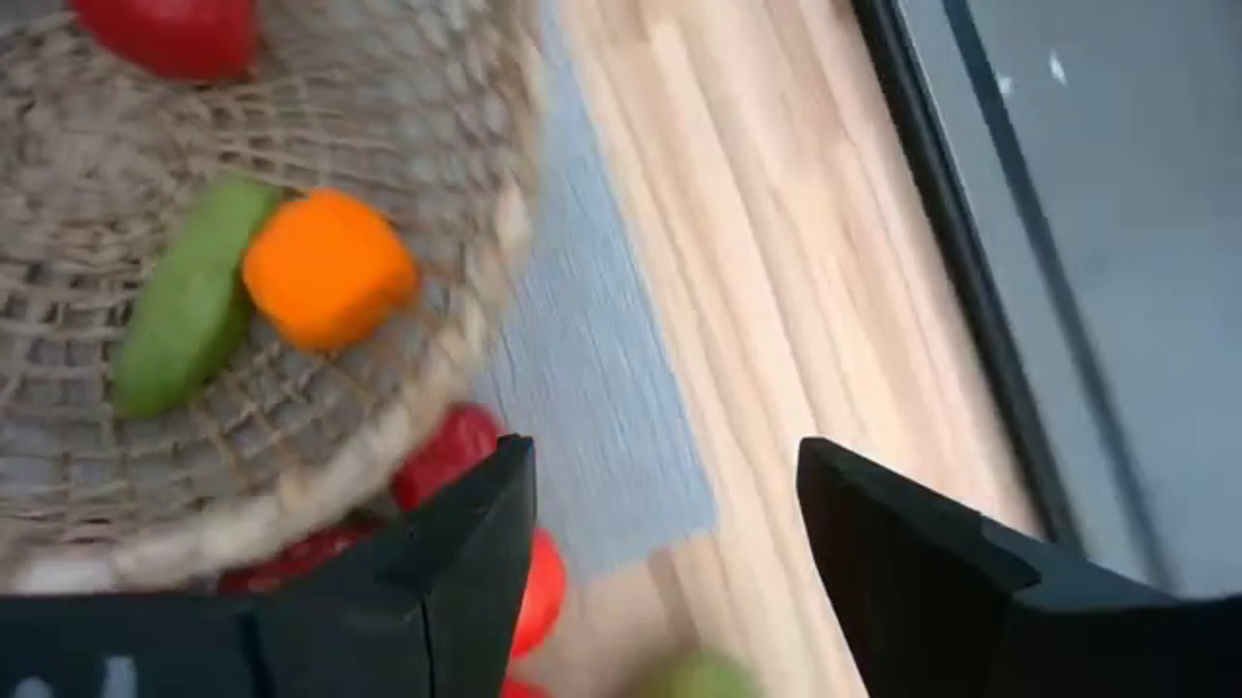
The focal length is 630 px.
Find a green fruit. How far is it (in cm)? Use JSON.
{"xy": [191, 307], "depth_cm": 28.7}
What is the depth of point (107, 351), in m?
0.311
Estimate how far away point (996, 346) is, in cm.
42.5
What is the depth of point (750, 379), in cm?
38.8
